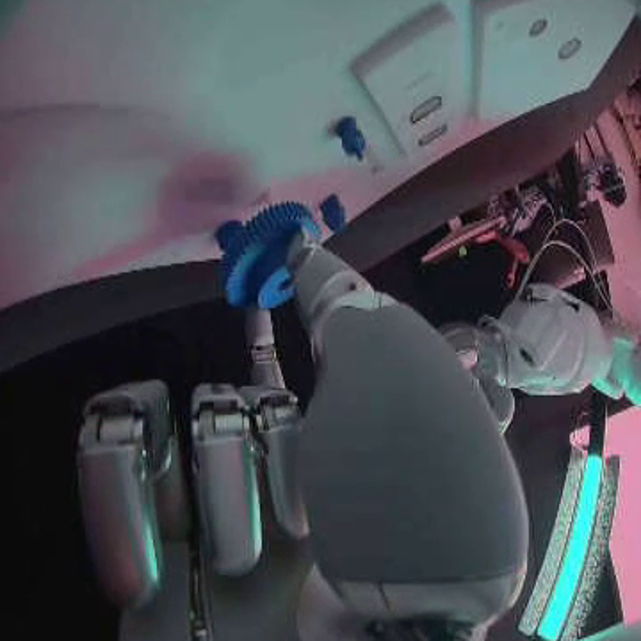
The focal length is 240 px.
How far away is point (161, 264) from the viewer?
166 mm

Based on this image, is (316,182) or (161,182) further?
(316,182)

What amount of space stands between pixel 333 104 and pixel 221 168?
68 mm

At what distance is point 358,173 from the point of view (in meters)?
0.199

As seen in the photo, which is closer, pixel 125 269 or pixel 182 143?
pixel 182 143

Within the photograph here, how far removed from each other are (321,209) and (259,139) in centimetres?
10.9

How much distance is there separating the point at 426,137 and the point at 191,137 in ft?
0.546

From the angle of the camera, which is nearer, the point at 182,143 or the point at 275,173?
the point at 182,143

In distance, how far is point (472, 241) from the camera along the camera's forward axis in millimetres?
1304

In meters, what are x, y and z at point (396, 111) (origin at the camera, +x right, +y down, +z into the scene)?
(0.046, -0.105, 0.127)

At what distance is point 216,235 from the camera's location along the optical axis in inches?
6.90

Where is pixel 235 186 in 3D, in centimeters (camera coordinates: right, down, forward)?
(-5.3, -7.0, 14.2)

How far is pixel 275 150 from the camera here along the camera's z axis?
5.18 inches

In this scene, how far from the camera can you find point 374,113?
0.133 meters

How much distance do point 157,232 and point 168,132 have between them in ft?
0.221

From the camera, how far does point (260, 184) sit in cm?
15.4

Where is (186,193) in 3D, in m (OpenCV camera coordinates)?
(-0.077, -0.061, 0.122)

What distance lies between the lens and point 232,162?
0.123 m

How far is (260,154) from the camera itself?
5.06 inches

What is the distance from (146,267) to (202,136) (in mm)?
107

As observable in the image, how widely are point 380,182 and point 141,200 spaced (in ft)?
0.681
